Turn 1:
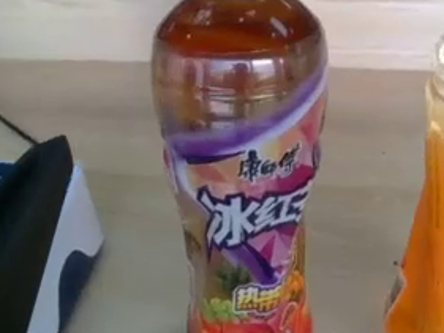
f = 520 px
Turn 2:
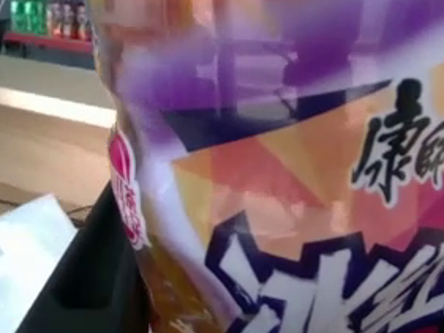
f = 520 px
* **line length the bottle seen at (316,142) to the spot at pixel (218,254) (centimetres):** 2.1
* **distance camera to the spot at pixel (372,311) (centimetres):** 7.4
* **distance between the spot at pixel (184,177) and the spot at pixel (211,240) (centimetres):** 1.0
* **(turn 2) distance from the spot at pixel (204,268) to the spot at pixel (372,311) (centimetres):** 2.5
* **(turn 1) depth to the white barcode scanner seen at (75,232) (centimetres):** 29.7
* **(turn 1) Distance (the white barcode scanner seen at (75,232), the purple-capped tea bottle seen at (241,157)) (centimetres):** 16.5
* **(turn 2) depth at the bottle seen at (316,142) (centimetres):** 6.2
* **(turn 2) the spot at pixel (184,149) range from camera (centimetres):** 6.7
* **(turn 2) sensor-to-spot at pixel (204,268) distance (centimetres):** 7.3
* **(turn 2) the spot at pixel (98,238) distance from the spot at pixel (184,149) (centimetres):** 3.8
